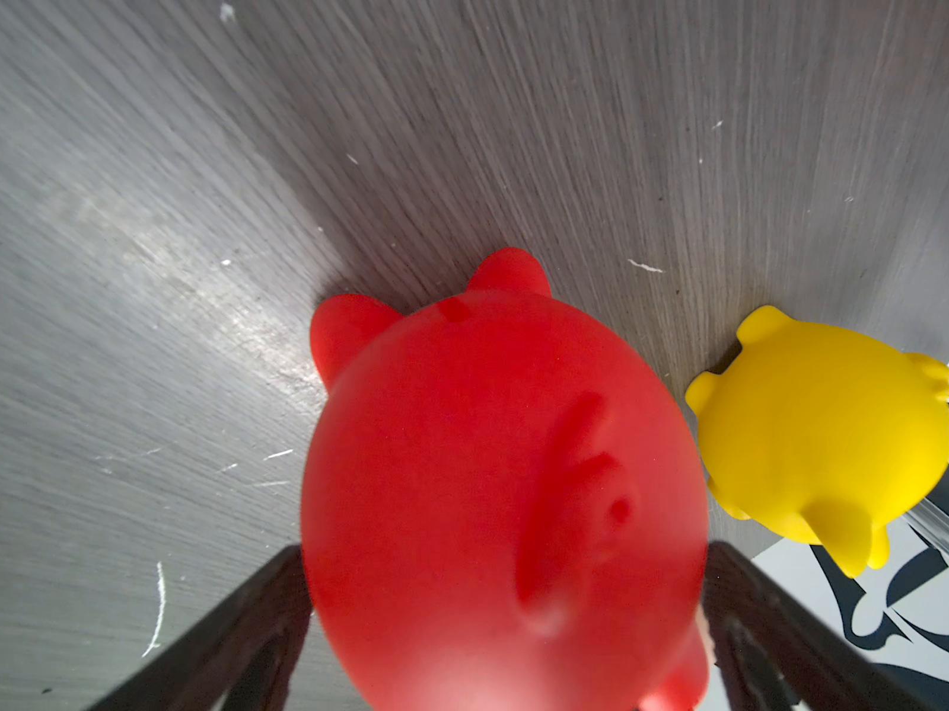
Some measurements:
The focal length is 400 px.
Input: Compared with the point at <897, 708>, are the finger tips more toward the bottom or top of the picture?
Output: Top
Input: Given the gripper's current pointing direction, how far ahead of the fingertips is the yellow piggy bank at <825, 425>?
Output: 86 mm
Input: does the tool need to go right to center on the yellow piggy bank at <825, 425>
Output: Yes
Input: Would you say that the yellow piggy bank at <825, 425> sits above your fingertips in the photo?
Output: Yes
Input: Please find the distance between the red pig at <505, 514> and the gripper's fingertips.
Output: 32 mm
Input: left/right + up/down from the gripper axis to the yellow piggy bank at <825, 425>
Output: Right: 152 mm, down: 28 mm
